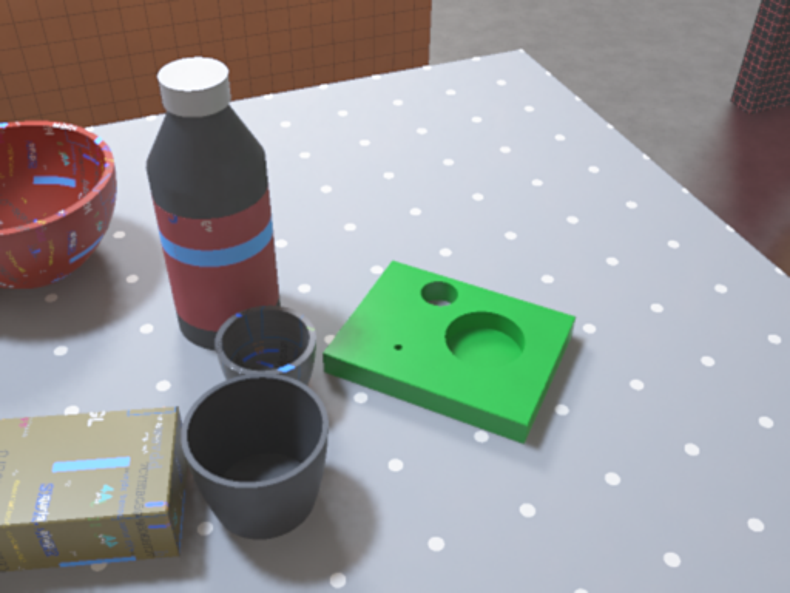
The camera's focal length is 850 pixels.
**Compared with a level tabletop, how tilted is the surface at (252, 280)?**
Roughly 90°.

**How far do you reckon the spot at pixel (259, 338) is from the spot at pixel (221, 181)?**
Roughly 8.9 centimeters.

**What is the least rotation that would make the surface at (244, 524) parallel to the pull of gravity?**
Roughly 11°.

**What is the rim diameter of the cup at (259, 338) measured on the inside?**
Roughly 4.2 centimeters.

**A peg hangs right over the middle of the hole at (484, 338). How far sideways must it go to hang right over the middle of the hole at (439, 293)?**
Roughly 4.1 centimeters.

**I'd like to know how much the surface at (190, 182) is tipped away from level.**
Roughly 62°.

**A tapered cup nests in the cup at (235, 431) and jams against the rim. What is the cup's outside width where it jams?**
Roughly 5.6 centimeters.

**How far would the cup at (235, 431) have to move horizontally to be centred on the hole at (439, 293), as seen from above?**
Roughly 14.8 centimeters.

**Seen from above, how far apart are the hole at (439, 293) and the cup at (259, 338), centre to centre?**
Roughly 10.5 centimeters.

